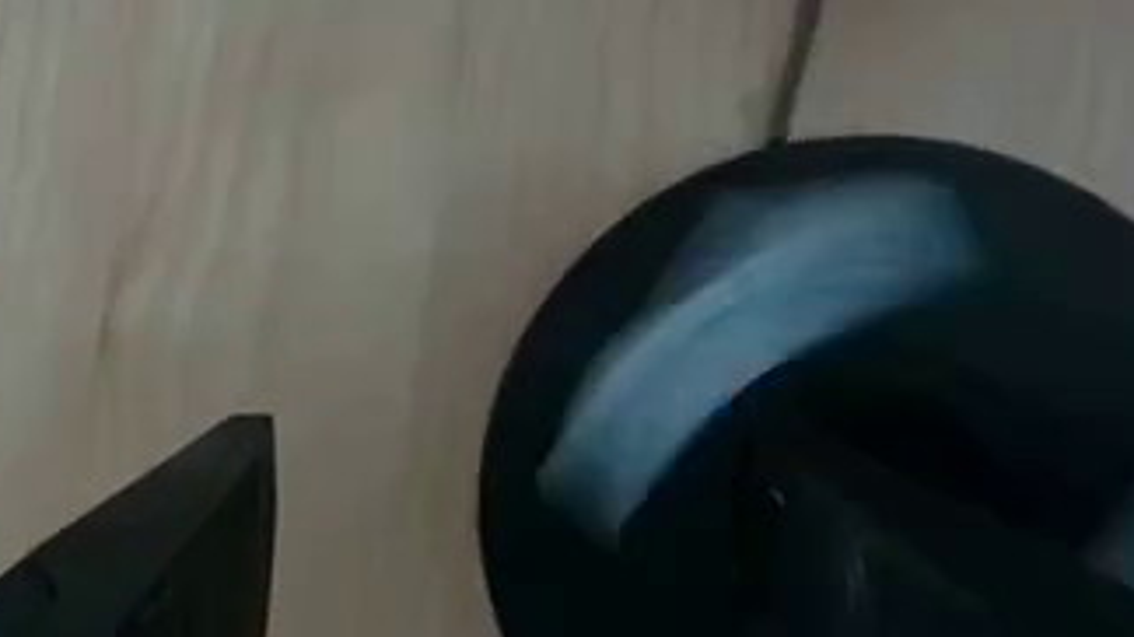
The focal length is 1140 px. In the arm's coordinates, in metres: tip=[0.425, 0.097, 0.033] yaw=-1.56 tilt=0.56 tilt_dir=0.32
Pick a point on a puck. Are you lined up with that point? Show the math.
Puck: pixel (1086, 341)
Spot straight below the gripper: (510, 469)
Error right in the picture ≈ 0.054 m
Error up in the picture ≈ 0.011 m
Picture right, in the arm's axes = (cos(yaw), sin(yaw)) = (cos(-1.56), sin(-1.56)) = (0.011, -1.000)
Picture up, in the arm's axes = (-sin(yaw), cos(yaw)) = (1.000, 0.011)
Move = error right * picture right + error up * picture up = 0.054 * (0.011, -1.000) + 0.011 * (1.000, 0.011) = (0.012, -0.054) m
New position = tip + move = (0.425, 0.097) + (0.012, -0.054) = (0.437, 0.043) m
Length of the move = sqrt(0.012^2 + (-0.054)^2) = 0.055 m
Lined up (within 0.02 m)? 0.055 >= 0.02, so no
